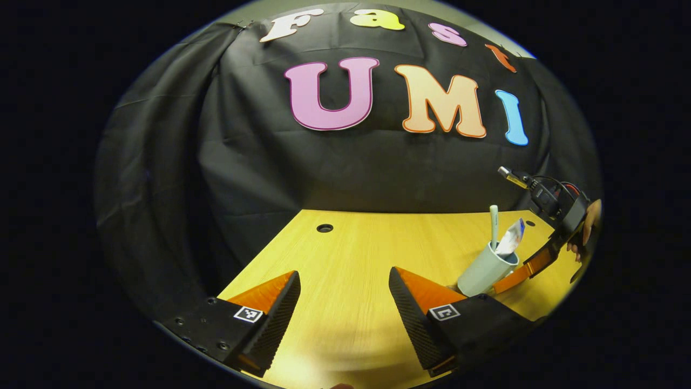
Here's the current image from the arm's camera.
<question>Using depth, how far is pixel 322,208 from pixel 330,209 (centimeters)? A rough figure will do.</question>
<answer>around 3 cm</answer>
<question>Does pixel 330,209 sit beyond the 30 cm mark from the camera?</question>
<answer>yes</answer>
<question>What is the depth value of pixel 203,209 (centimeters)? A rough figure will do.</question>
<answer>around 58 cm</answer>
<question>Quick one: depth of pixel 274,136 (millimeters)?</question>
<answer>around 511 mm</answer>
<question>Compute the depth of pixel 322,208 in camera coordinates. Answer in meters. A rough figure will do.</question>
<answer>around 0.62 m</answer>
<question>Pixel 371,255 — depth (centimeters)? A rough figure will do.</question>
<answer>around 39 cm</answer>
